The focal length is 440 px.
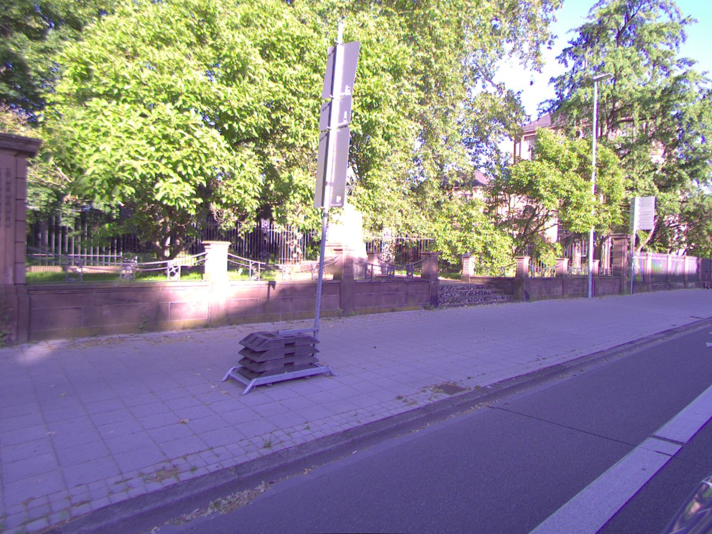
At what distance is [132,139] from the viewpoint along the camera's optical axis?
5.77m

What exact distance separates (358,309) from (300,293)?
5.30 ft

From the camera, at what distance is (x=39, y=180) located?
33.2ft

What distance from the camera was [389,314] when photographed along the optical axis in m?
10.2

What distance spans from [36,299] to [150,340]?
1.61 m

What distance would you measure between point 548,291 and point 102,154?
1463 centimetres

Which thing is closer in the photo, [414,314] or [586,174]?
[414,314]

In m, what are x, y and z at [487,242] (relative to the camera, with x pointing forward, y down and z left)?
(18.69, -1.00, -5.61)

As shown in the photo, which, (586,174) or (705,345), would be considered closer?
(705,345)

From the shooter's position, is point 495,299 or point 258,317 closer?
point 258,317

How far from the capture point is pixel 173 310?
747 centimetres

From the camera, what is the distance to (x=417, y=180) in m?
38.2

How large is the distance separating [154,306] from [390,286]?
5.42 m

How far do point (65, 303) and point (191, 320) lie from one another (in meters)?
1.87

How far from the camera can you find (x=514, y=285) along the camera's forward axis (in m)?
15.2

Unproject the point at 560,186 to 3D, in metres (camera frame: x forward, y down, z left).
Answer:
(16.74, -2.96, -7.83)

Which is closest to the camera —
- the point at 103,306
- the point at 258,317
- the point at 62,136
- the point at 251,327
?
the point at 62,136

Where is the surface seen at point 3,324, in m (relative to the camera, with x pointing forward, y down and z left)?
(5.91, 0.73, 4.67)

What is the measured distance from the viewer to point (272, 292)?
867cm

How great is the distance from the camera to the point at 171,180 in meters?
6.01

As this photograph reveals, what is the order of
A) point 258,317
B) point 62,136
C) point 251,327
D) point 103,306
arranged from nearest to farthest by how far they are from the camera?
point 62,136 < point 103,306 < point 251,327 < point 258,317

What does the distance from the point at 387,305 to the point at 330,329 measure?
3057 mm

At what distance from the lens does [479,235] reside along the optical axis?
18897 millimetres
